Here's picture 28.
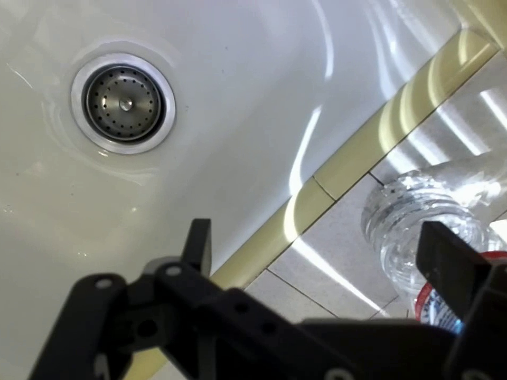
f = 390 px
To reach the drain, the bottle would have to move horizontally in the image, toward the left.
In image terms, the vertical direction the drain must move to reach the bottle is down.
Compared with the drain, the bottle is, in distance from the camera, closer.
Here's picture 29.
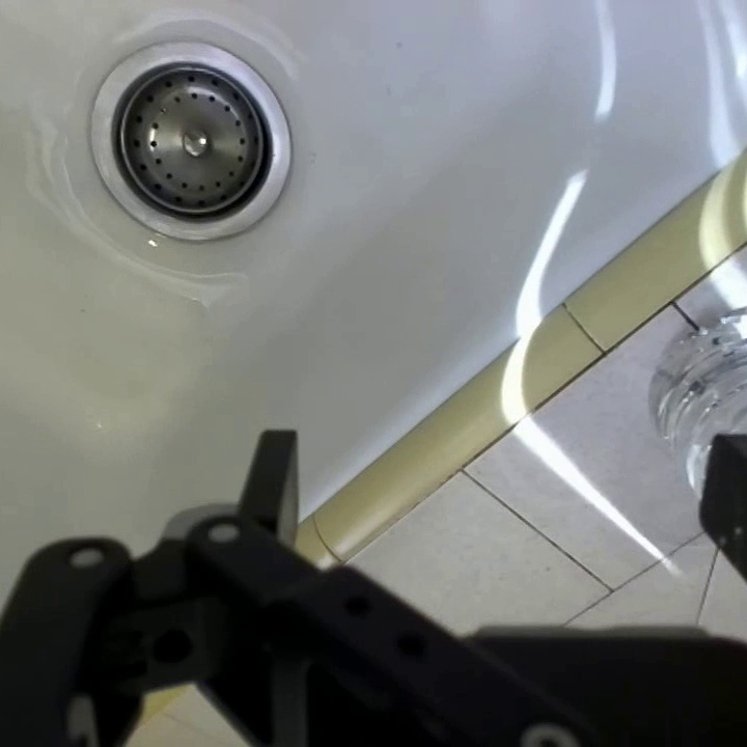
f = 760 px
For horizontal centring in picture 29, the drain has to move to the right.
